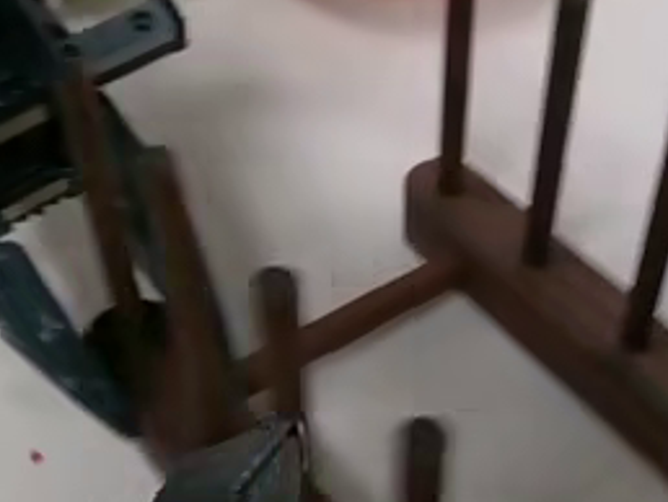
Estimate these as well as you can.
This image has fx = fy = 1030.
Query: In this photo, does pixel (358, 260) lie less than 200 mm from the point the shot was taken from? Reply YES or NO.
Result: NO.
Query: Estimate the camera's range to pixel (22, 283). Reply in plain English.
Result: 240 mm, roughly.
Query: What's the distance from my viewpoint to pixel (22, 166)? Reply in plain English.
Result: The camera is 252 mm from pixel (22, 166).
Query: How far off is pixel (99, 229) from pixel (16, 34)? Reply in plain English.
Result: Just about 46 mm.
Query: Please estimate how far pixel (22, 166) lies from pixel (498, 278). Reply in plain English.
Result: roughly 123 mm
